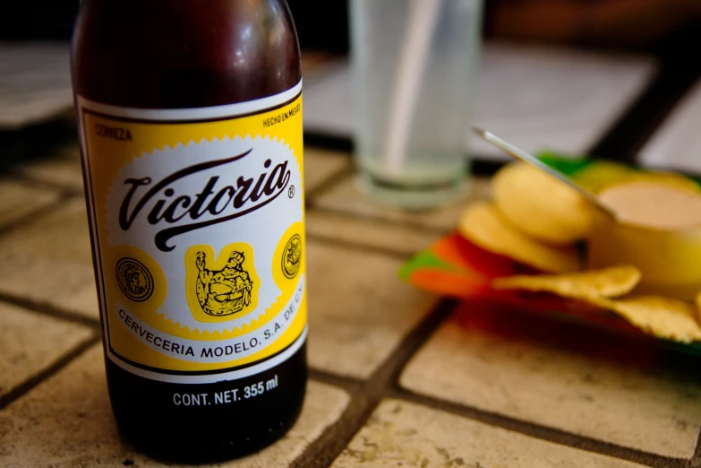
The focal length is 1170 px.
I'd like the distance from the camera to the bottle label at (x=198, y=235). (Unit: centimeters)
About 39.4 cm.
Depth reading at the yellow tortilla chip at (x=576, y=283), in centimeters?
About 46.0 cm.
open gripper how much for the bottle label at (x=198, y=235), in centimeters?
About 7.2 cm.
